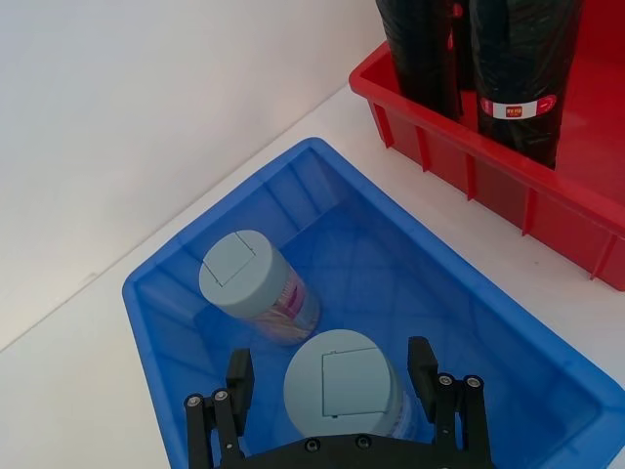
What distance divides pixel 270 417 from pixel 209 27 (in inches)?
12.02

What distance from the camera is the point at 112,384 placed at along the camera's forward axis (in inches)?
12.42

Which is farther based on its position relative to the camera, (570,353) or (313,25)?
(313,25)

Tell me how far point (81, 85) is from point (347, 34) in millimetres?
252

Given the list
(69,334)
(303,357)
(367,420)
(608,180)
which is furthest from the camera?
(69,334)

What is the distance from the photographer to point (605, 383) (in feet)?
0.458

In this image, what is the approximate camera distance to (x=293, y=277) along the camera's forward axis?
0.234 meters

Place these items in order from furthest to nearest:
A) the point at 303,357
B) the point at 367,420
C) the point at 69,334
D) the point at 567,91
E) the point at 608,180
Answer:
the point at 69,334
the point at 567,91
the point at 608,180
the point at 303,357
the point at 367,420

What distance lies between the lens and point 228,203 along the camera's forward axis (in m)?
0.278

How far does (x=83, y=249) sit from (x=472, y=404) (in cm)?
37.1

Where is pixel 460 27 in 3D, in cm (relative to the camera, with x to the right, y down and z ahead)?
(11.4, -15.6, 29.7)

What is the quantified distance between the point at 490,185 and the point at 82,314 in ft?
1.245

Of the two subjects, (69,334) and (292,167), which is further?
(69,334)

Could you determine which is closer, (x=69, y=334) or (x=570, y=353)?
(x=570, y=353)

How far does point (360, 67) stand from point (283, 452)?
27.6 cm

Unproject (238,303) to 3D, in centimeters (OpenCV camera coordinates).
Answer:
(-4.0, 4.0, 20.5)

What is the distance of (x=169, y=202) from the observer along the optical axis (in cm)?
39.6

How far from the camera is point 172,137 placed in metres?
0.359

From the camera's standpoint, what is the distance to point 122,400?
30.4 centimetres

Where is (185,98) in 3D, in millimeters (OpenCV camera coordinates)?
(-116, -117, 344)

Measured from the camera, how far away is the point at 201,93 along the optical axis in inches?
13.75

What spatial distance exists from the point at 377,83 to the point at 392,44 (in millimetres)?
60

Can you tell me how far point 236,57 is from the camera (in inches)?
13.66
